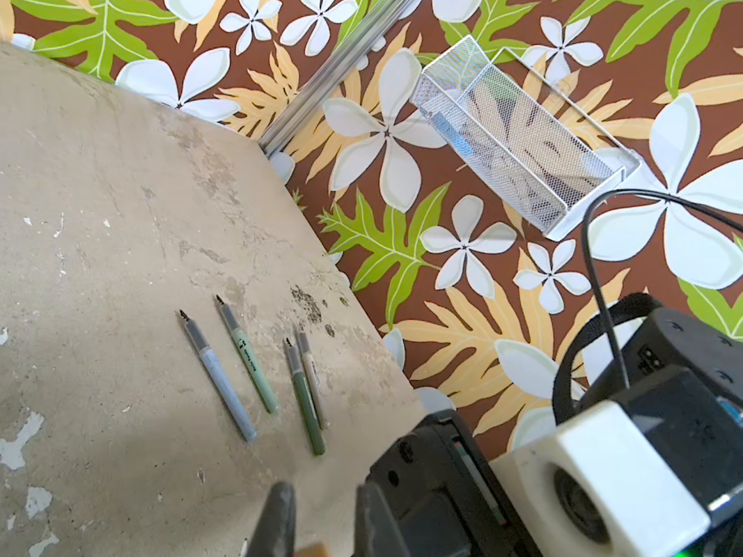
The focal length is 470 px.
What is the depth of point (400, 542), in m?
0.076
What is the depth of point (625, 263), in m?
0.630
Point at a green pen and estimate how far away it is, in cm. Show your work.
Position in the image: (225, 309)
Opposite edges: (220, 296), (275, 412)
Size in pixels = sqrt((275 - 220)^2 + (412 - 296)^2) = 128 px
Real size: about 11.9 cm
Depth = focal length * real size / size in pixels = 470 * 11.9 / 128 = 43.7 cm
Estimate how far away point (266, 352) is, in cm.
48.4
